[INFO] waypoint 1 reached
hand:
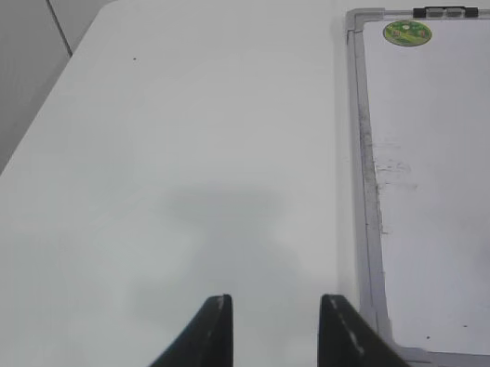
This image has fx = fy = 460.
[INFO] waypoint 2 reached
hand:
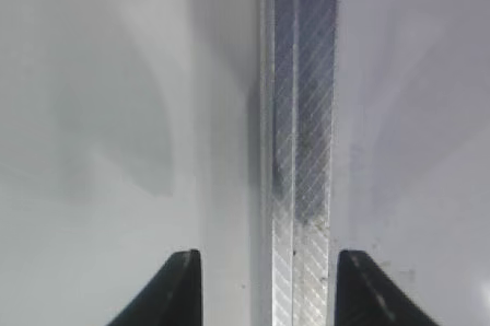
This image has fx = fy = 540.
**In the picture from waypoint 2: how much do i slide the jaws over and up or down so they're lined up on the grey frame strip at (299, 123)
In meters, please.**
Right: 0.008 m / up: 0.030 m.

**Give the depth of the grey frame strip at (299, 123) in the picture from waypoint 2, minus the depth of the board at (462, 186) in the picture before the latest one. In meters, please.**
-0.245 m.

